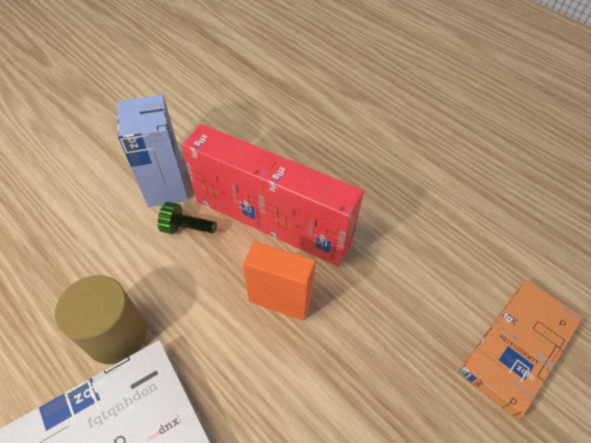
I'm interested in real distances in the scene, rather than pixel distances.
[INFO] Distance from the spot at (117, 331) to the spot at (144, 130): 15.7 centimeters
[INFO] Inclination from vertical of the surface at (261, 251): 90°
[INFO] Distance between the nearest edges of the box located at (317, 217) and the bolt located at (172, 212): 1.8 centimeters
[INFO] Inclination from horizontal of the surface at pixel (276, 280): 90°
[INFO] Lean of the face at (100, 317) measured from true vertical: 90°
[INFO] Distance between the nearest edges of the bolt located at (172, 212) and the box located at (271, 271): 5.9 centimeters
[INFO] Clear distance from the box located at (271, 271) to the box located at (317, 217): 3.9 centimeters
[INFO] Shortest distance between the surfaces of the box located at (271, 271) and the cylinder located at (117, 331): 8.6 centimeters
